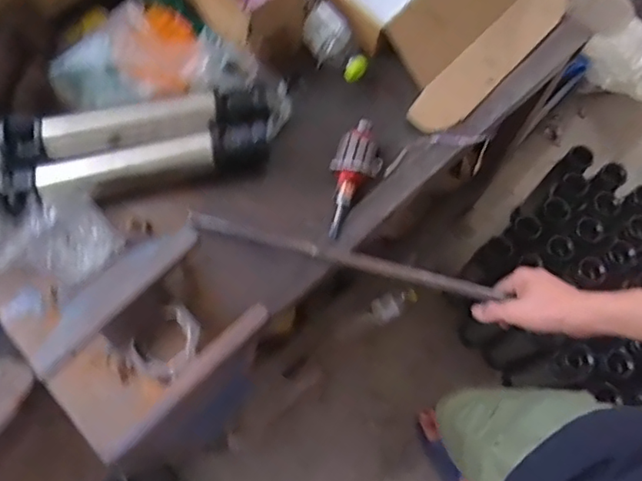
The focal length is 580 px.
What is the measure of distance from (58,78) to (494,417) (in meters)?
0.730

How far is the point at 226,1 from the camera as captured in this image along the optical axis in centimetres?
78.2

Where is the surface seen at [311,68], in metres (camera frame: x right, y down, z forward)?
(-0.016, -0.272, 0.907)

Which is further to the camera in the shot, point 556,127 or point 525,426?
point 556,127

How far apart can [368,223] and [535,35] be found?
0.474 m

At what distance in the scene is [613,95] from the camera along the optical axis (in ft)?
5.686

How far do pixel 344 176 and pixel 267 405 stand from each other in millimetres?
773

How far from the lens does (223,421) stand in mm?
1368

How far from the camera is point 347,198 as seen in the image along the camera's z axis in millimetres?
814

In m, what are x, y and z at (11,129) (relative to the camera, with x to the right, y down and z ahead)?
(-0.412, -0.148, 0.763)

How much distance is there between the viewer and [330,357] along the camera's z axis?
1.437m

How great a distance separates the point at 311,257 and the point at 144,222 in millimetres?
241

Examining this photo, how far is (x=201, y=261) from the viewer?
84.1 centimetres

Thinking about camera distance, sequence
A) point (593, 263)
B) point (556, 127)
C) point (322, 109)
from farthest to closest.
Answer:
point (556, 127) > point (593, 263) > point (322, 109)

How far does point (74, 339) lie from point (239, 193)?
0.336m

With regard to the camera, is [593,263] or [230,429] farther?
[230,429]

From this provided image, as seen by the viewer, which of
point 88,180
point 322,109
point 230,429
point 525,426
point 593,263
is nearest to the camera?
point 525,426

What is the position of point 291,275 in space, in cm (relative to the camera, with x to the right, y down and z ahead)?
(-4.2, 4.9, 81.8)

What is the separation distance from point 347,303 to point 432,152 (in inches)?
27.61

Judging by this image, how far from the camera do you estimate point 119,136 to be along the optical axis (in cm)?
80.3

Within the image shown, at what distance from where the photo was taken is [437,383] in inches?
58.22

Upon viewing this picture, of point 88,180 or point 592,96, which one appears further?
point 592,96

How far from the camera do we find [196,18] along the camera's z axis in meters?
0.871
